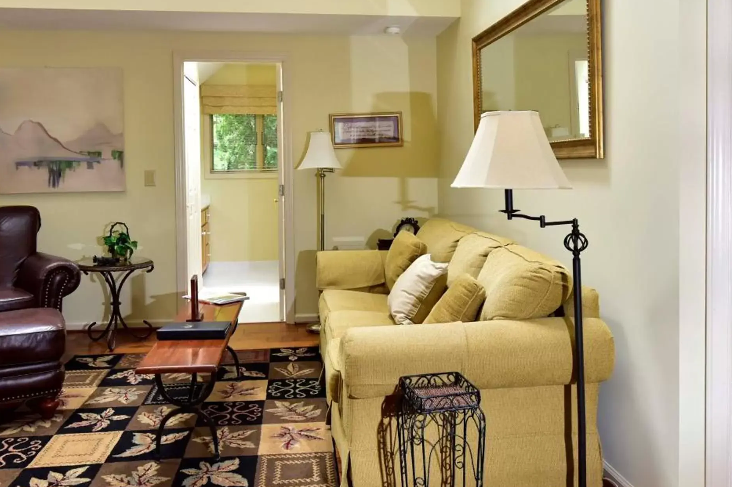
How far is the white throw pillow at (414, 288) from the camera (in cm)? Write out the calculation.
Opposite edges: (435, 261), (395, 323)
Real size ≈ 35.1 cm
Size in the image = √((435 − 395)² + (323 − 261)²) = 74 px
Focal length ≈ 600 px
Distance from the camera = focal length × real size ÷ size in the image = 600 × 35.1 ÷ 74 = 284.6 cm
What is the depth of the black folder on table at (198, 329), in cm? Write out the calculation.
Opposite edges: (157, 331), (229, 330)
Real size ≈ 35.0 cm
Size in the image = √((229 − 157)² + (331 − 330)²) = 72 px
Distance from the camera = focal length × real size ÷ size in the image = 600 × 35.0 ÷ 72 = 291.7 cm
